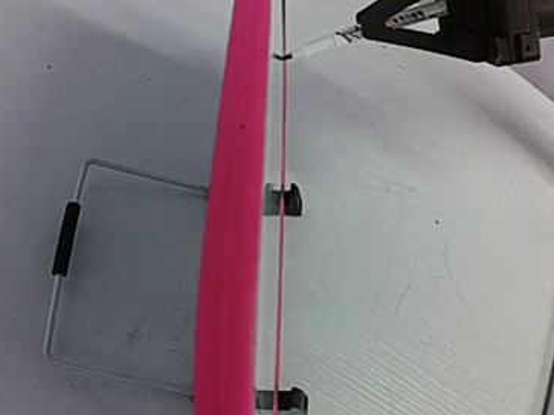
The camera is separated from the spot at 408,347 by 38.2 centimetres.
The spot at 84,321 is at a depth of 31.6 centimetres.
The spot at 443,141 has a depth from the camera of 52.8 centimetres.
Relative to the camera, the spot at 81,272 sits at a depth of 33.2 centimetres.
The spot at 95,12 has a depth from the camera of 47.3 centimetres.
The image puts the spot at 342,305 at a depth of 38.4 centimetres.
The distance from the spot at 81,272 to the spot at 342,305 is 19.1 centimetres.
The distance between the lens and the spot at 319,373 is 34.9 centimetres.
